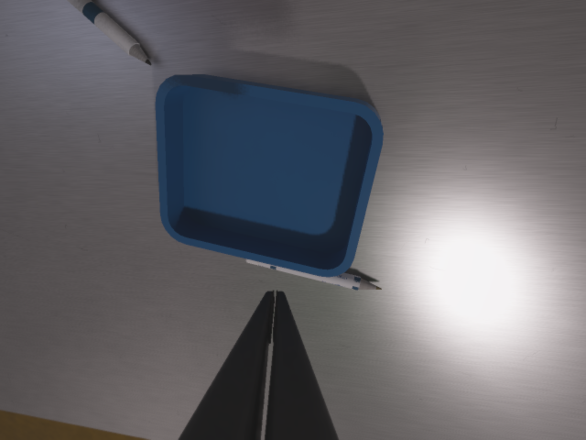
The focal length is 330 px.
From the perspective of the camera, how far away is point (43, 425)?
75.92 inches

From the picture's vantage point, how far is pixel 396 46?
8.30 inches

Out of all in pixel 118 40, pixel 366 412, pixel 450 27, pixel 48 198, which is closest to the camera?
pixel 450 27

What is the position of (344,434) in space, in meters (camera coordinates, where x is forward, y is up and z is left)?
(0.367, -0.235, -0.057)

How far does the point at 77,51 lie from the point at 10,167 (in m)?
0.143

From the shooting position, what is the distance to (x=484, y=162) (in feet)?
0.744

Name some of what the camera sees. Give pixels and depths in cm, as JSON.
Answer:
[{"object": "tray", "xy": [265, 170], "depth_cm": 26.0}, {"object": "marker", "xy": [340, 280], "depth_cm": 27.6}]

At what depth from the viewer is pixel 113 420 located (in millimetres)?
457

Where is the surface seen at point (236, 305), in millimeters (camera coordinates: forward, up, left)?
(326, -84, 55)

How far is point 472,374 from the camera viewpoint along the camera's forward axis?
0.979 ft

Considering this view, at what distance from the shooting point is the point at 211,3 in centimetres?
22.4

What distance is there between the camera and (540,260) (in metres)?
0.245

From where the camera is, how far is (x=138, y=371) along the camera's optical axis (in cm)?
40.2

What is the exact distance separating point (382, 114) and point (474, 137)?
0.205ft

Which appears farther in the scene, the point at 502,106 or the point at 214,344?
the point at 214,344

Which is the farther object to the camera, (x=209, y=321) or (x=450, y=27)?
(x=209, y=321)

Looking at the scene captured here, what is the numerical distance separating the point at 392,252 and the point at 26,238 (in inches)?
14.63

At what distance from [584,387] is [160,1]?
1.464ft
